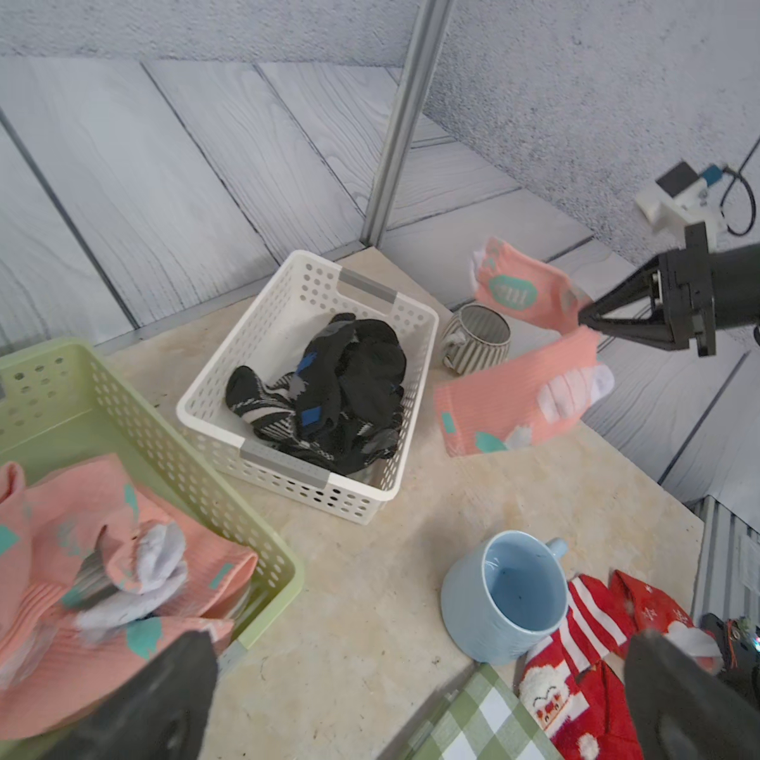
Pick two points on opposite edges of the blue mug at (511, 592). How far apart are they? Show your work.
True span ~ 12.3 cm
Edges: (450, 635), (558, 560)
Span in the image = sqrt((558 - 450)**2 + (635 - 560)**2) = 131 px
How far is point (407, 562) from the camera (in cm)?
44.4
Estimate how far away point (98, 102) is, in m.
0.36
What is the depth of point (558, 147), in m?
0.60
